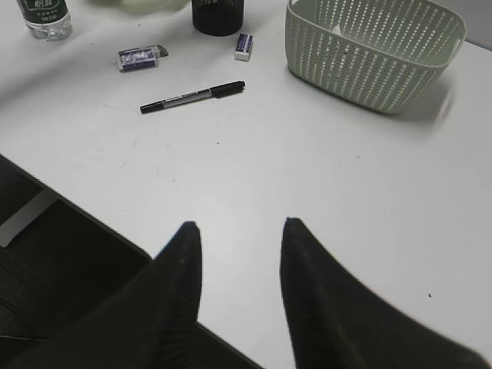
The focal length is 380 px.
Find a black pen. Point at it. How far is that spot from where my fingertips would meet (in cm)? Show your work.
Where the fingertips would meet: at (243, 249), depth ≈ 12.1 cm
Black pen: at (219, 91), depth ≈ 47.9 cm
Ahead = object depth - fingertip depth = 47.9 - 12.1 = 35.8 cm
Right of the fingertips ≈ -3.4 cm
Down from the fingertips ≈ -12.6 cm
Straight-line distance = sqrt(ahead^2 + right^2 + down^2) = sqrt(35.8^2 + (-3.4)^2 + (-12.6)^2) = 38.1 cm
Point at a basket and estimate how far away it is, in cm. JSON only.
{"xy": [374, 53], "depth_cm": 40.9}
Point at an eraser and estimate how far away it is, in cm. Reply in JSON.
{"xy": [244, 42], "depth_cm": 53.5}
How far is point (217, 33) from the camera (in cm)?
55.9
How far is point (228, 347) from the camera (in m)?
0.307
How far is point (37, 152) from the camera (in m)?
0.409
